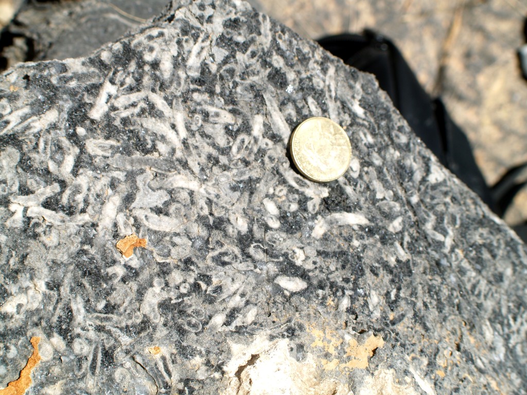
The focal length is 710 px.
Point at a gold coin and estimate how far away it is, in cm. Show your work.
Location: (320, 149)
Edge pixels: (305, 120), (336, 178)
Span in the image = sqrt((336 - 305)^2 + (178 - 120)^2) = 66 px
True span: about 2.5 cm
Depth = focal length * true span / span in the image = 710 * 2.5 / 66 = 26.9 cm
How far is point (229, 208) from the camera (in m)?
0.26
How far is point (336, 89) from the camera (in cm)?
28.3
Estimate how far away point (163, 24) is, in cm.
26.3
